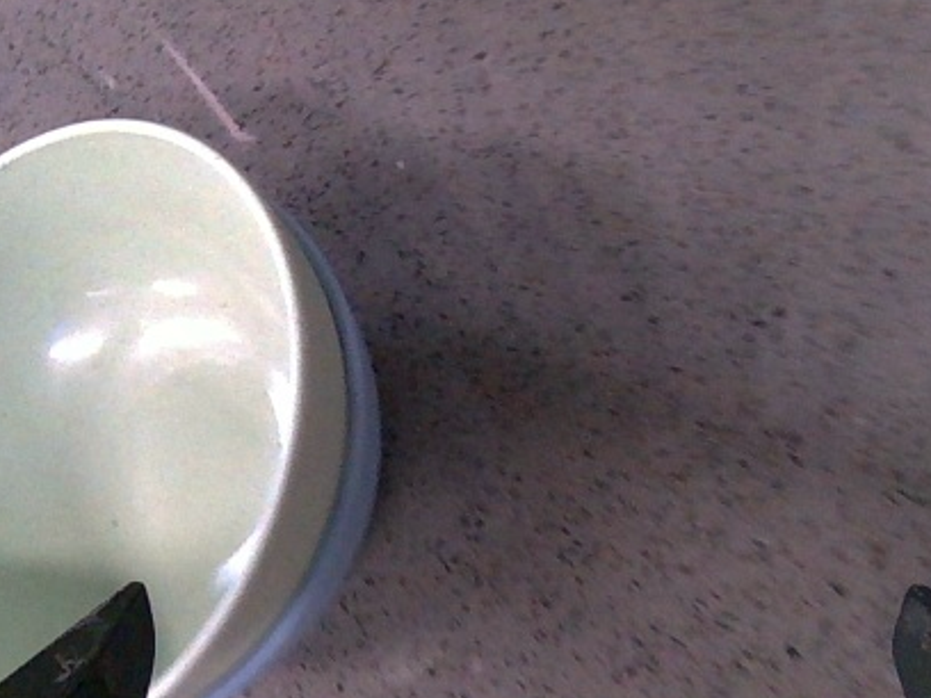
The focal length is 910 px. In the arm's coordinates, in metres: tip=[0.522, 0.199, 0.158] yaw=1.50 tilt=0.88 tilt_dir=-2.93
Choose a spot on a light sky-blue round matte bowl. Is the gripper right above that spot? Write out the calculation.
Light sky-blue round matte bowl: pixel (101, 384)
Going straight down, the gripper lands at: (628, 657)
Gap right in the picture ≈ -0.140 m
Gap up in the picture ≈ 0.073 m
Picture right, in the arm's axes = (cos(yaw), sin(yaw)) = (cos(1.50), sin(1.50)) = (0.071, 0.997)
Picture up, in the arm's axes = (-sin(yaw), cos(yaw)) = (-0.997, 0.071)
Move = gap right × picture right + gap up × picture up = -0.140 × (0.071, 0.997) + 0.073 × (-0.997, 0.071) = (-0.083, -0.134) m
Goal = tip + move = (0.522, 0.199) + (-0.083, -0.134) = (0.439, 0.065) m
Length of the move = √((-0.083)² + (-0.134)²) = 0.158 m
Lined up (within 0.02 m)? 0.158 ≥ 0.02, so no
